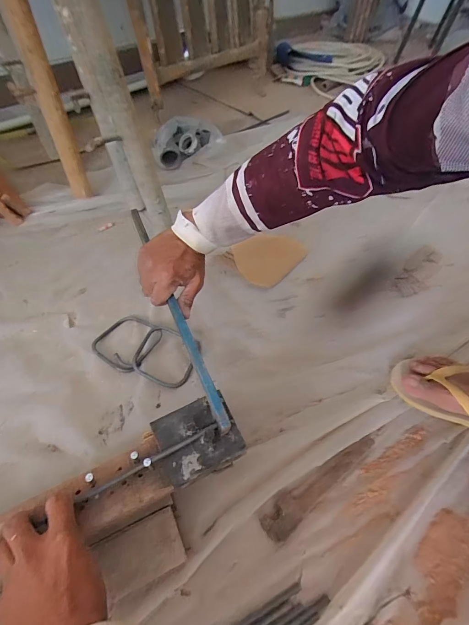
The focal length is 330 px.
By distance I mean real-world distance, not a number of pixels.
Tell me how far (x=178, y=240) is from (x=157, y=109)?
0.75 m

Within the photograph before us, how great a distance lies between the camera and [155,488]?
0.36 meters

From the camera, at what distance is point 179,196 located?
31.83 inches

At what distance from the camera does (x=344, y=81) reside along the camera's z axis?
53.34 inches

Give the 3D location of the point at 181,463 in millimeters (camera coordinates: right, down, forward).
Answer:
(-60, 170, 370)

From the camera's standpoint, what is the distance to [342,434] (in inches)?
19.79

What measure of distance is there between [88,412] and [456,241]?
0.85m

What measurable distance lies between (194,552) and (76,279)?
51.3cm

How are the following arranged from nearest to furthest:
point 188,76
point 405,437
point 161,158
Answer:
point 405,437, point 161,158, point 188,76

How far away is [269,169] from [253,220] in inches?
2.78

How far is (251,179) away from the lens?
1.283 ft

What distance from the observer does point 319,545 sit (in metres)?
0.42

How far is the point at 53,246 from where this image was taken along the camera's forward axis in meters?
0.70

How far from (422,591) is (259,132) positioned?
1.13 m

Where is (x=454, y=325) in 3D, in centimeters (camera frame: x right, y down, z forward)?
(44.2, 2.5, 66.1)

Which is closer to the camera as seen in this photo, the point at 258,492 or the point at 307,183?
the point at 307,183

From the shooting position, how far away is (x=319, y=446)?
1.601 ft

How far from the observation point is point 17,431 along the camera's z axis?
0.47 metres

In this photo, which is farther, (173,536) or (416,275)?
(416,275)

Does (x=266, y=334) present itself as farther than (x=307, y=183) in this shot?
Yes

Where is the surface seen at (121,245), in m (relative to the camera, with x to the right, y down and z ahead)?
(-0.246, -0.146, 0.718)

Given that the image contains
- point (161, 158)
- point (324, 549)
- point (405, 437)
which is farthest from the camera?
point (161, 158)

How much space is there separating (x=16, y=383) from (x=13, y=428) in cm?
7.5
